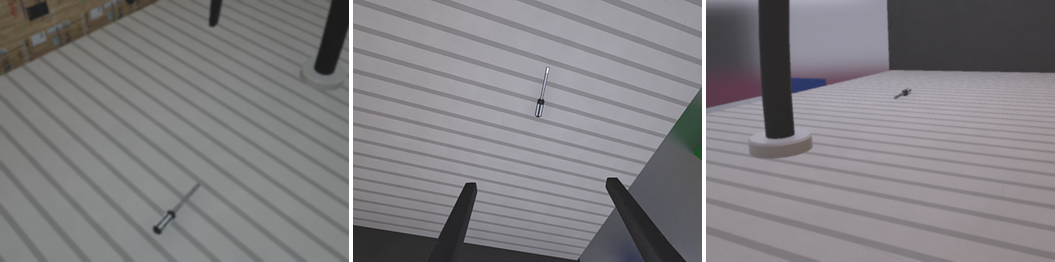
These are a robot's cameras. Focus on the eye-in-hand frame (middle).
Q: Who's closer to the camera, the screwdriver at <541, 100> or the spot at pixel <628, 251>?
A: screwdriver at <541, 100>
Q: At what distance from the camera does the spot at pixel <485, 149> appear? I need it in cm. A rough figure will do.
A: 49
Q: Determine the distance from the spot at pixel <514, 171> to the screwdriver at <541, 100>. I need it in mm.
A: 210
